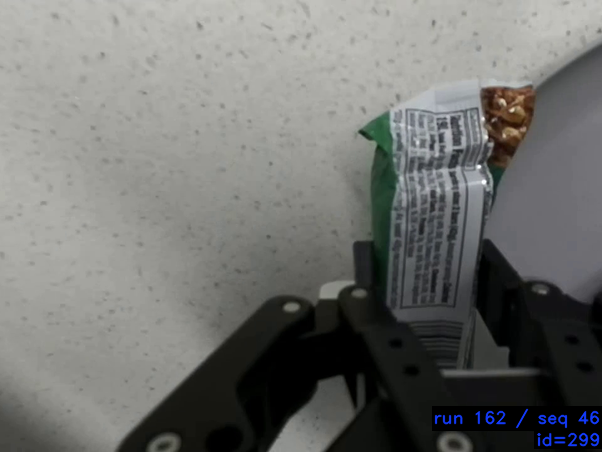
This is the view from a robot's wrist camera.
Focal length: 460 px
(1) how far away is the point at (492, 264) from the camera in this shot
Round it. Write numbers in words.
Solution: Fourteen centimetres.
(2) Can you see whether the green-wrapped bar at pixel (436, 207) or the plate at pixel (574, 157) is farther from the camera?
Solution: The plate.
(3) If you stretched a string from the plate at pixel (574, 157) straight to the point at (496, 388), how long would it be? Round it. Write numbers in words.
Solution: Fifteen centimetres.
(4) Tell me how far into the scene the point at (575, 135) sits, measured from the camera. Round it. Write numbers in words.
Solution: Nineteen centimetres.
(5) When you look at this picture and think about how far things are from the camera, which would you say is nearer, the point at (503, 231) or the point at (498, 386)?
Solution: The point at (498, 386).
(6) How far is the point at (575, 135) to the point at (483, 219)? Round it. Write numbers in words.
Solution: Ten centimetres.
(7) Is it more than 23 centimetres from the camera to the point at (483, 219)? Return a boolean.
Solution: False
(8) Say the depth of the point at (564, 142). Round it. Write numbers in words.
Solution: Nineteen centimetres.
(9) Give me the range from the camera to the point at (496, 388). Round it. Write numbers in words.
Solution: Nine centimetres.
